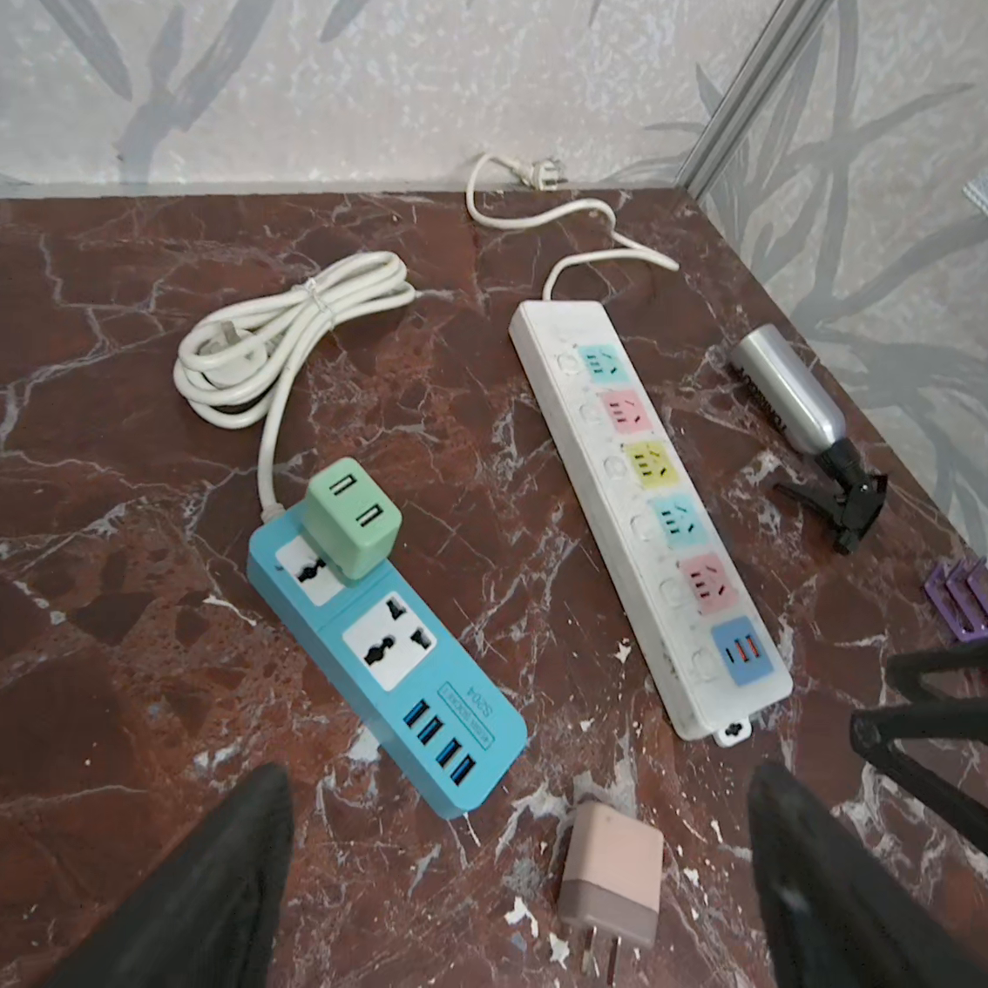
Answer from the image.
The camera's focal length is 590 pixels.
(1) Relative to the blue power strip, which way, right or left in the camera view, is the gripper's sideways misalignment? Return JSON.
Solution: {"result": "right"}
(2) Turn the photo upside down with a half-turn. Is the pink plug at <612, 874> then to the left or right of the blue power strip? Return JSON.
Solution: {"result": "left"}
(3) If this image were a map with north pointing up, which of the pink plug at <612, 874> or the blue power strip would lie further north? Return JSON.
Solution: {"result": "the blue power strip"}
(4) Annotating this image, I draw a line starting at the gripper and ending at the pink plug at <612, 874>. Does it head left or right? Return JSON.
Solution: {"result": "right"}
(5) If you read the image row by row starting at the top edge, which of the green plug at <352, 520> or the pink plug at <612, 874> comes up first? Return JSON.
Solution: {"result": "the green plug"}
